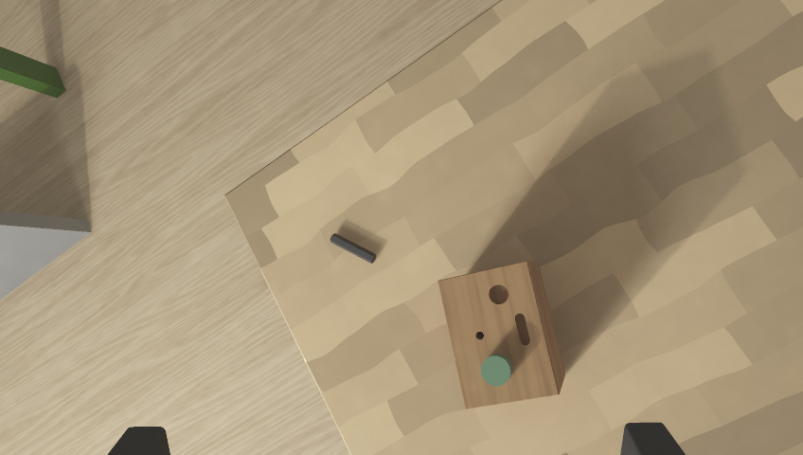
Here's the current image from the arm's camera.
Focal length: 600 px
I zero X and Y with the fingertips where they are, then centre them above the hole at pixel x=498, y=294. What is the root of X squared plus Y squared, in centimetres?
~3.0 centimeters.
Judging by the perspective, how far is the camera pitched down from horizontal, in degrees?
~71 degrees.
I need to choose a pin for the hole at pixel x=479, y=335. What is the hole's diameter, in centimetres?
~0.5 centimeters.
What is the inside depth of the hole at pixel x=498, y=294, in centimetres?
~0.6 centimeters.
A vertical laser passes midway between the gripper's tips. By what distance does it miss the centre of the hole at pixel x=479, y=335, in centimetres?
~2.8 centimeters.
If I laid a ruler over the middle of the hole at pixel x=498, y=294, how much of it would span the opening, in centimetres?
~1.2 centimeters.
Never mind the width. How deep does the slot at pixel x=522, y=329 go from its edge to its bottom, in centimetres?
~0.6 centimeters.
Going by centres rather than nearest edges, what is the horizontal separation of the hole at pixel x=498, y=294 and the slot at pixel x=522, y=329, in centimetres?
~2.5 centimeters.
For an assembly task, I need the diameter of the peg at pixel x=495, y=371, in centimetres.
~1.8 centimeters.
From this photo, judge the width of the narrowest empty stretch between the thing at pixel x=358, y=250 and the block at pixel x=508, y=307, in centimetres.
~7.1 centimeters.
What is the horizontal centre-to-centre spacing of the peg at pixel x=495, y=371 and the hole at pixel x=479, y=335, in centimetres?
~2.2 centimeters.
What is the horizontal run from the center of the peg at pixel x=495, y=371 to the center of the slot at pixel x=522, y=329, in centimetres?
~2.8 centimeters.
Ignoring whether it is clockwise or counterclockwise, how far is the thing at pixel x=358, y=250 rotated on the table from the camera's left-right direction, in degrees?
~26 degrees.
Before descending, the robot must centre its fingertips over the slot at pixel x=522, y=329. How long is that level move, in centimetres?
~0.5 centimeters.
